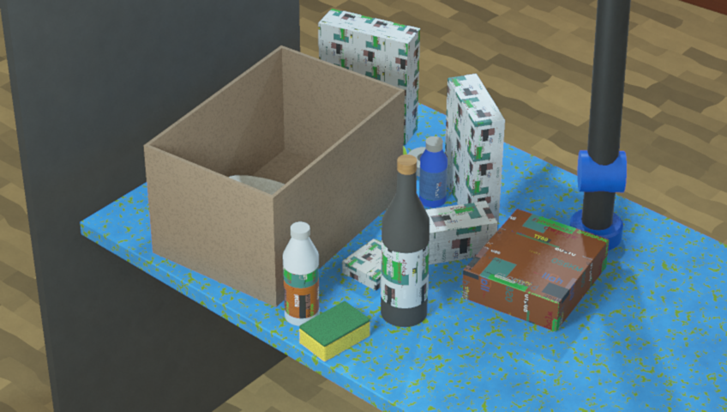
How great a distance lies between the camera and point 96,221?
3.106 m

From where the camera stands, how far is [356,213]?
119.87 inches

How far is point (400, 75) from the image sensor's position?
321.5 centimetres

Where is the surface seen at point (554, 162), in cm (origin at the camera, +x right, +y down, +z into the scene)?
(49.6, -11.2, 463.7)

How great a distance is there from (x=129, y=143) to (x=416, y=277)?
74.2 cm

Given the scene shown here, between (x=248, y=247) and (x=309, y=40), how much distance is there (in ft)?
7.582

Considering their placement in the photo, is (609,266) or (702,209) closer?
(609,266)

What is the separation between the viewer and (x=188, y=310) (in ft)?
11.985

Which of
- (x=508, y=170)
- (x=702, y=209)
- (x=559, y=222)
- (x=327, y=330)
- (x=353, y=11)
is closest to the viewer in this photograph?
(x=327, y=330)

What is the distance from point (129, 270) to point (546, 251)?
91.2cm

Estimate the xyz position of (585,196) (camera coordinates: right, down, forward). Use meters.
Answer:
(0.375, -0.017, 3.009)

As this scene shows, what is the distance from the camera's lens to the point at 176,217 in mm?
2949

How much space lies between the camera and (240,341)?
12.616 feet

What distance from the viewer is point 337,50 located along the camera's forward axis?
3243 mm

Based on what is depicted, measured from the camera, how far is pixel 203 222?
291.5 cm

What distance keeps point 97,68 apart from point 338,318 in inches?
26.85

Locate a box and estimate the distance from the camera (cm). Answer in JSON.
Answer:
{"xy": [535, 269], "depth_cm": 290.2}

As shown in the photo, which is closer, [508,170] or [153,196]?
[153,196]
